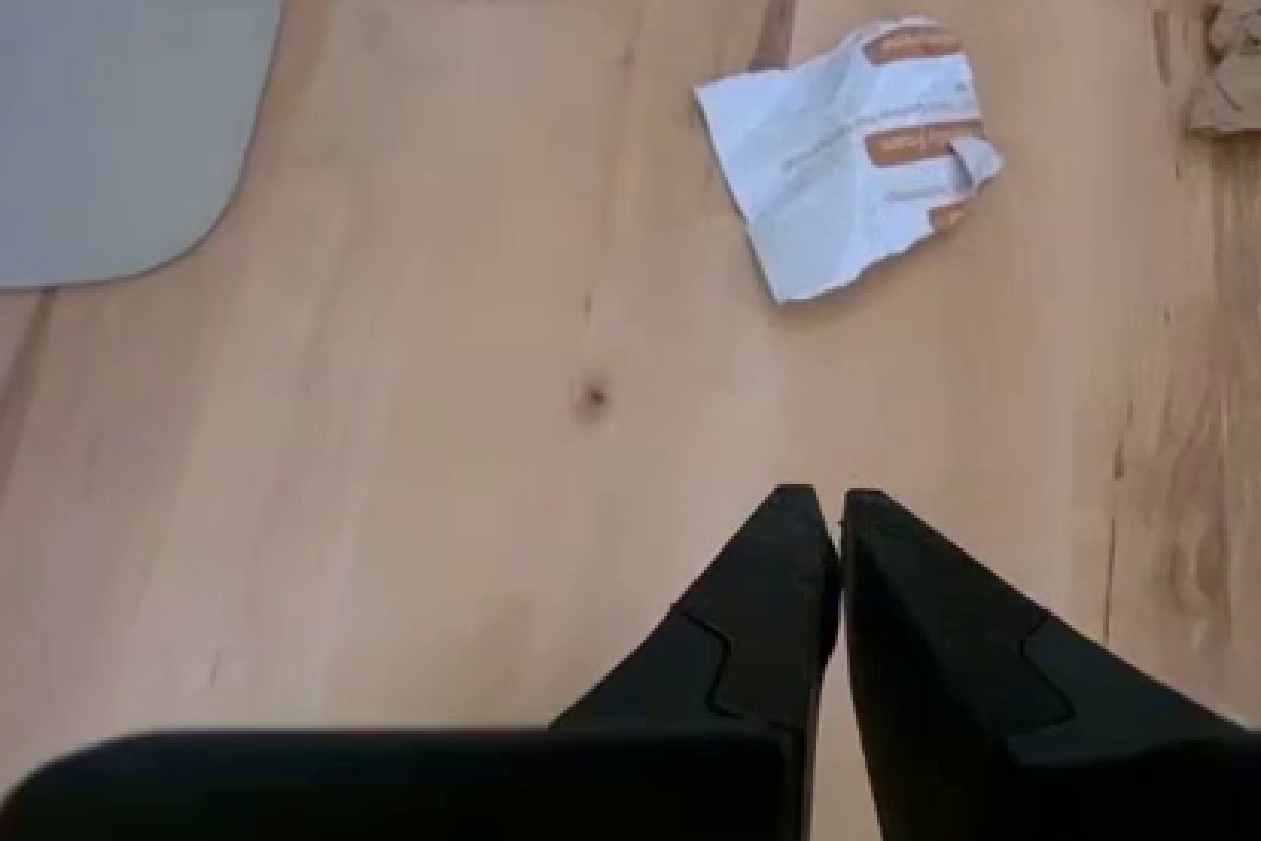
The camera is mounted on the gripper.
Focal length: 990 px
object width the white paper wad at <848, 135> ... 7.6 centimeters
the white paper wad at <848, 135> distance from viewpoint ... 27.2 centimeters
